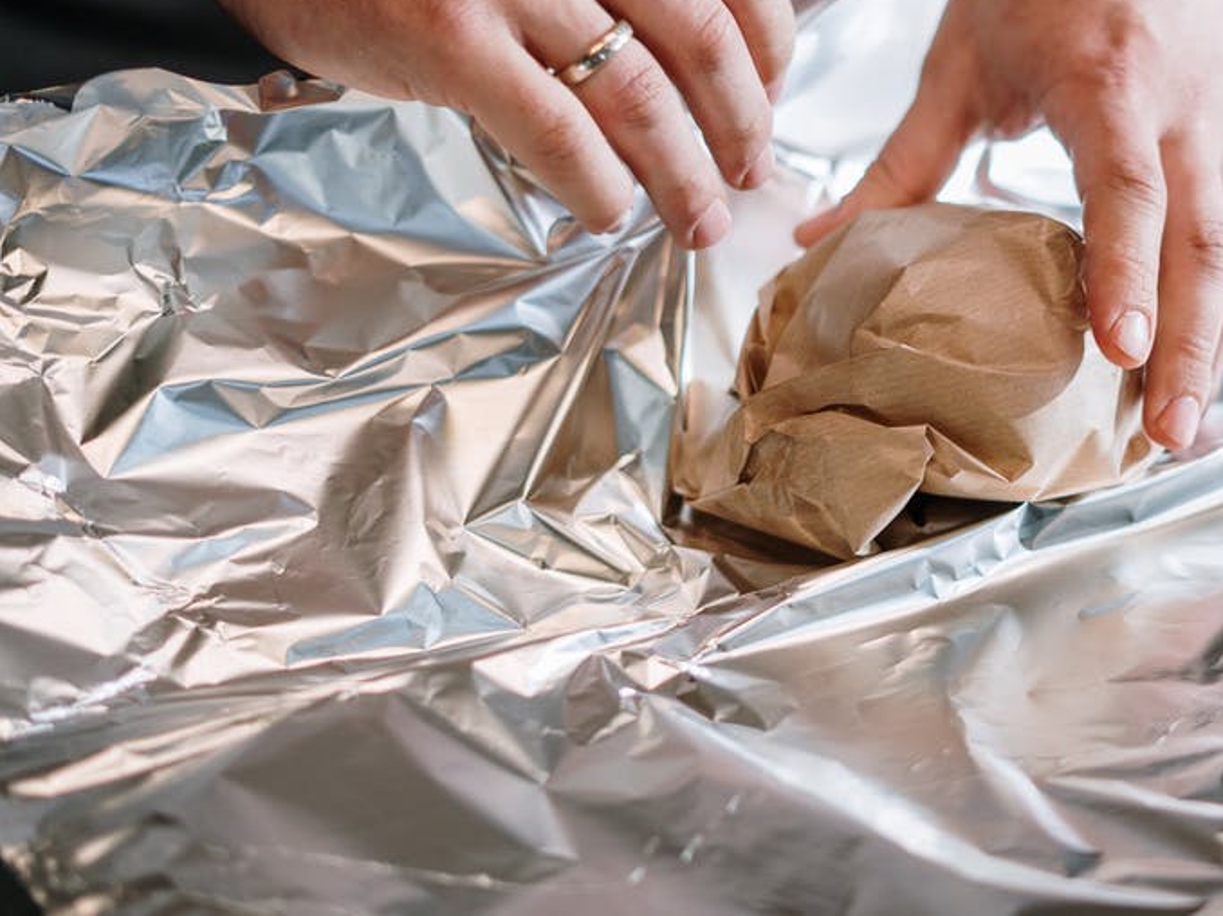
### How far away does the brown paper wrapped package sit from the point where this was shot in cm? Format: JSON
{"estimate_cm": 62.8}

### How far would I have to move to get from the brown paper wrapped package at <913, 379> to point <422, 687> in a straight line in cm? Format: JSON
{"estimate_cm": 14.2}

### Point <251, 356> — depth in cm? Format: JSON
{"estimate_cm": 63.9}

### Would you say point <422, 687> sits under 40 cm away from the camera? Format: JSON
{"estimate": false}

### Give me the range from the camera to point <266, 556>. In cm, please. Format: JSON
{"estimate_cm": 60.8}

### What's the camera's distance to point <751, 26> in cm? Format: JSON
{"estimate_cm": 65.2}

